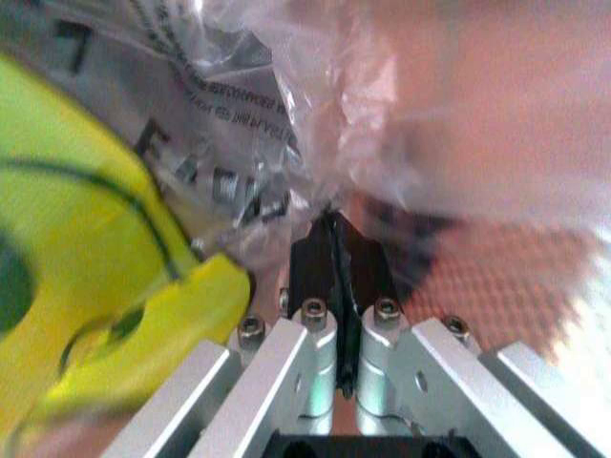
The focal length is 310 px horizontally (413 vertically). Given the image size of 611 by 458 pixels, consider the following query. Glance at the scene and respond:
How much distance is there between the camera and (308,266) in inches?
4.46
